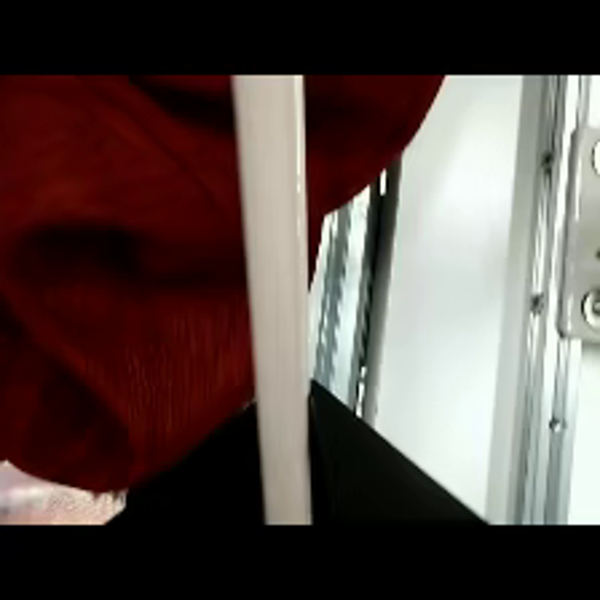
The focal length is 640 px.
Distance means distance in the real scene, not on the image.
distance from the point at x=87, y=199 to the point at x=172, y=269 - 1.4 inches.
measured distance the point at x=320, y=325 to the point at x=178, y=229 - 3.8 inches.
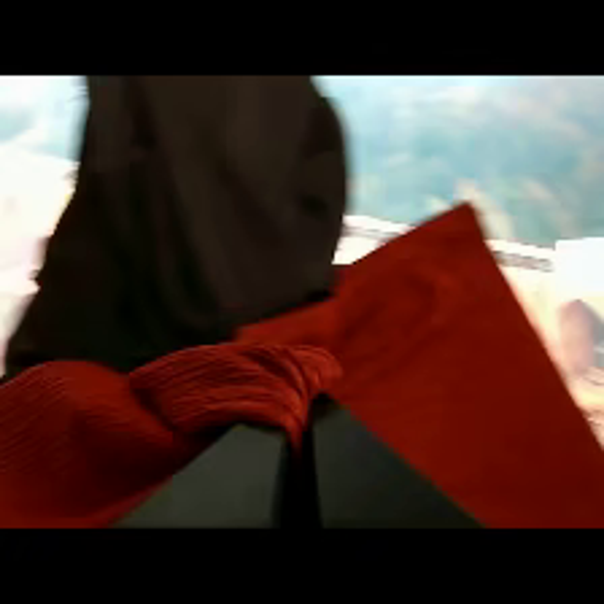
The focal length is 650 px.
distance from the point at x=66, y=111 to the point at x=500, y=208 - 17.0 inches.
measured distance the point at x=524, y=206 to the point at x=535, y=222 - 0.8 inches.
